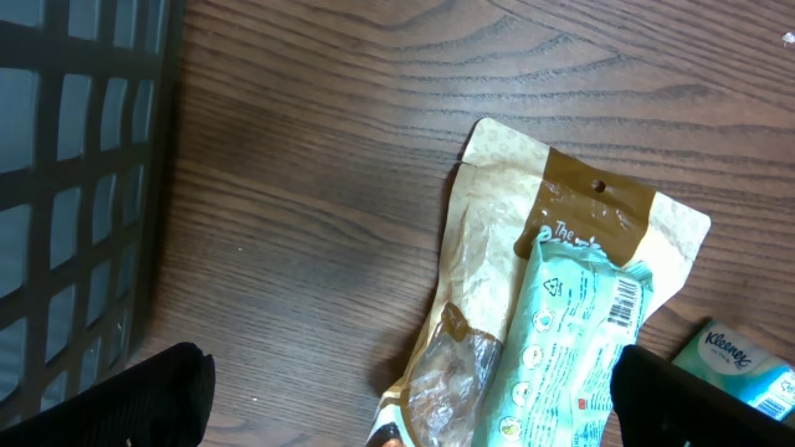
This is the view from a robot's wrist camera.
How close are the fingertips to the teal tissue packet at column 584, row 298, distance-wise?
1. 33.6 centimetres
2. 22.1 centimetres
3. 51.2 centimetres
4. 14.5 centimetres
4.
i need the depth for the snack bag at column 531, row 194
1. 40.9 centimetres
2. 21.4 centimetres
2.
How far off is the barcode at column 625, row 303 from whoever took this picture?
1. 37.8 centimetres
2. 21.3 centimetres
3. 11.9 centimetres
4. 67.3 centimetres
2.
